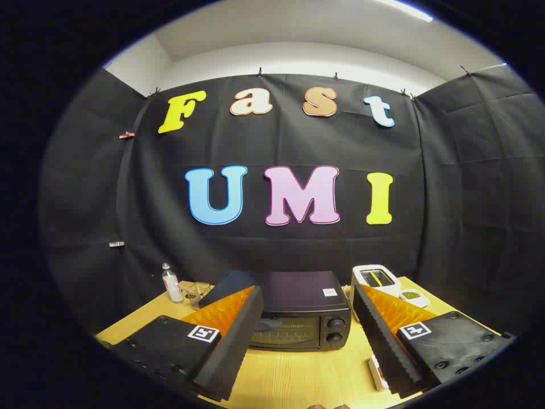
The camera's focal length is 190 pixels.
<question>Where along the depth axis is the spot at (412, 180), counting from the camera (millimeters)?</question>
<answer>864 mm.</answer>
<question>Report the point-to-point distance between the spot at (187, 211) and the spot at (343, 277). Give it in millimeters.</question>
<answer>876 mm.</answer>
<question>the depth at the spot at (242, 254) (millimeters)?</question>
<answer>853 mm.</answer>
<question>Tell me how far into the scene the spot at (343, 277) sits, measured from the camera. Give it in millimeters.</question>
<answer>829 mm.</answer>
<question>What is the depth value of the spot at (187, 211) (millimeters)?</question>
<answer>870 mm.</answer>
